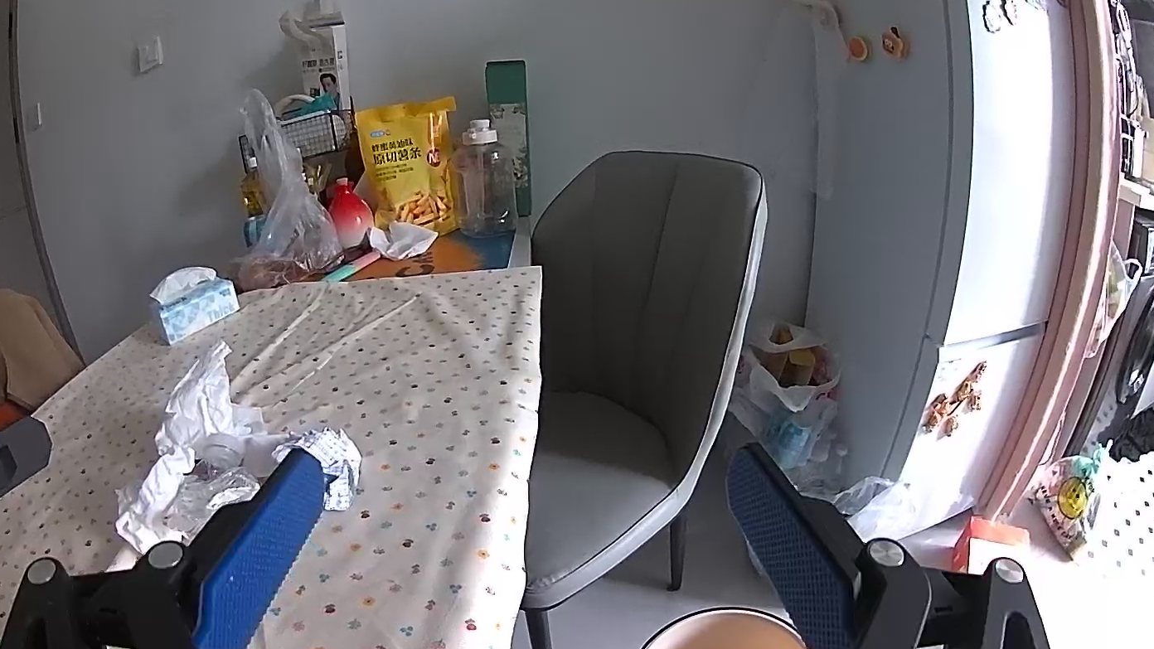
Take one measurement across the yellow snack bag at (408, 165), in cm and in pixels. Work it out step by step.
Physical size ≈ 17.1 cm
Opposite edges: (364, 166), (448, 165)
Apparent size = √((448 − 364)² + (166 − 165)²) = 84 px
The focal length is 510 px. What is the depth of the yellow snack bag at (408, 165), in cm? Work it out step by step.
Depth = focal length × physical size / apparent size = 510 × 17.1 / 84 = 103.8 cm
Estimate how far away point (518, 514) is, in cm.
35.5
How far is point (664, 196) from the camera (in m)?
0.858
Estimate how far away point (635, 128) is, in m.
1.129
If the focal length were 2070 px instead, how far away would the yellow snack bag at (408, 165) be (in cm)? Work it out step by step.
Depth = focal length × physical size / apparent size = 2070 × 17.1 / 84 = 421.4 cm
